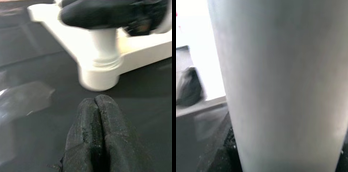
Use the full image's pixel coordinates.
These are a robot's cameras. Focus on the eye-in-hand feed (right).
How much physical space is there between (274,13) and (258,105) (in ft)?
0.09

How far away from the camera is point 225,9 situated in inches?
1.52

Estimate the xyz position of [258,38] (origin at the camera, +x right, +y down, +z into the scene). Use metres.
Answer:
(-0.001, -0.012, 0.038)

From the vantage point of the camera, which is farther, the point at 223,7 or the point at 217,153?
the point at 217,153

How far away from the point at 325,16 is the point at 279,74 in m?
0.02

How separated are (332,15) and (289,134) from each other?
39mm

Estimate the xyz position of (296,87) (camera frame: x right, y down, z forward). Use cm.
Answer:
(1.0, 0.0, 4.3)

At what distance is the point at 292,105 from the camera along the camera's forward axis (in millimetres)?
46

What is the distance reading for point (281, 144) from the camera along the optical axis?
5.5cm

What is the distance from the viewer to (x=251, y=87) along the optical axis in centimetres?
4.6

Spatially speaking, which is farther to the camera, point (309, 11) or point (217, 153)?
point (217, 153)

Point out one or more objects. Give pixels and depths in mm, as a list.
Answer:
- leg (292,82): 42 mm

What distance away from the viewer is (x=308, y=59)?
0.04m

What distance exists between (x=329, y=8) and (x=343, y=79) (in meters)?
0.02

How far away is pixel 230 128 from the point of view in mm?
67

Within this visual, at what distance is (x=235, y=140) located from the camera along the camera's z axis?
0.06m

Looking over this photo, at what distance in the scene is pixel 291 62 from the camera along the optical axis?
40mm
